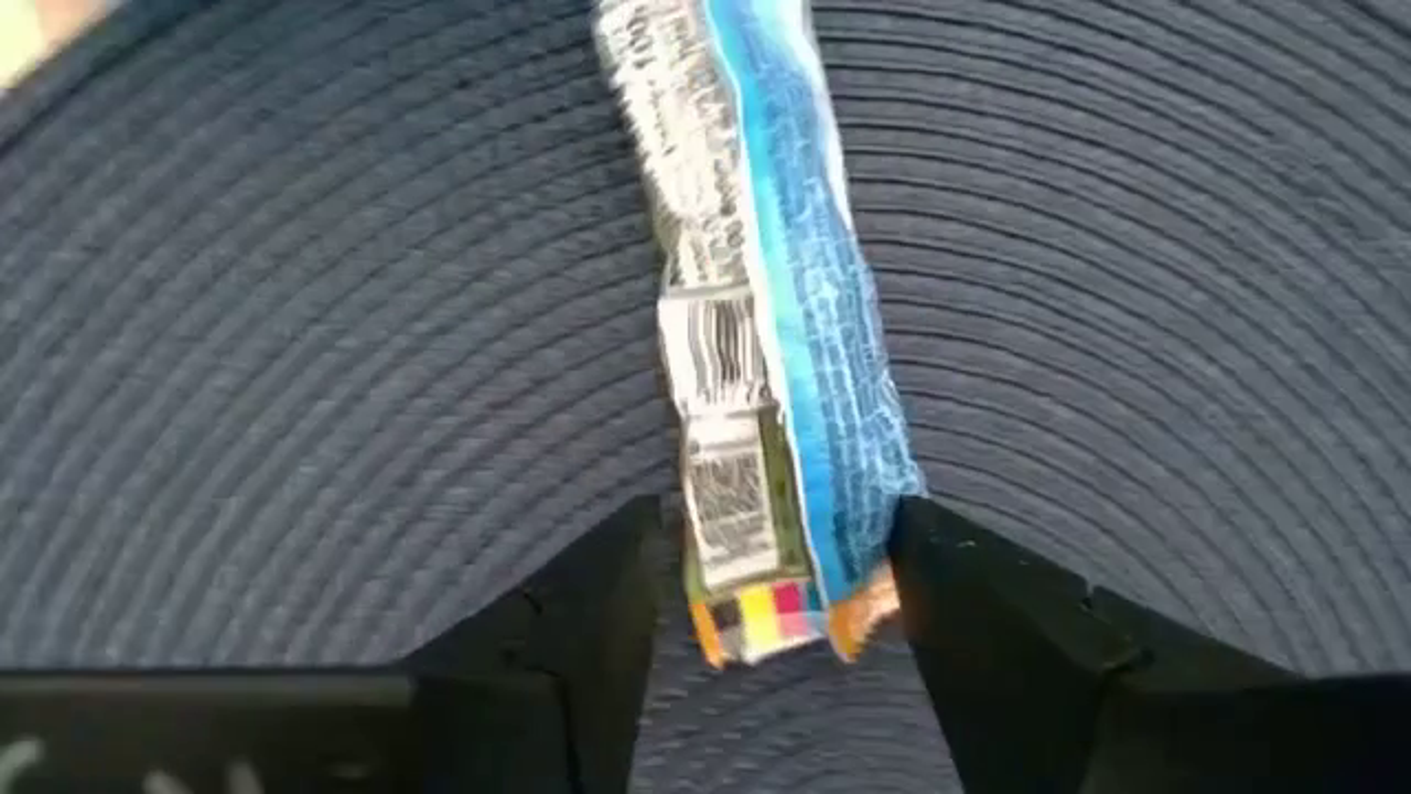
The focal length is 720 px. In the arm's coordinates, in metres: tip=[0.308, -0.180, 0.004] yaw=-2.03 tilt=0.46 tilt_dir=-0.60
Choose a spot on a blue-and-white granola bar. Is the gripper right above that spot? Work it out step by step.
Blue-and-white granola bar: at (761, 331)
Where the gripper would land: (781, 521)
Gap right in the image ~ -0.005 m
Gap up in the image ~ 0.028 m
Image right, in the arm's axes = (cos(yaw), sin(yaw)) = (cos(-2.03), sin(-2.03)) = (-0.443, -0.896)
Image up, in the arm's axes = (-sin(yaw), cos(yaw)) = (0.896, -0.443)
Move = gap right * image right + gap up * image up = -0.005 * (-0.443, -0.896) + 0.028 * (0.896, -0.443) = (0.027, -0.008) m
Target = tip + move = (0.308, -0.180) + (0.027, -0.008) = (0.335, -0.188) m
Distance to move = sqrt(0.027**2 + (-0.008)**2) = 0.028 m
Lined up (within 0.02 m)? 0.028 >= 0.02, so no
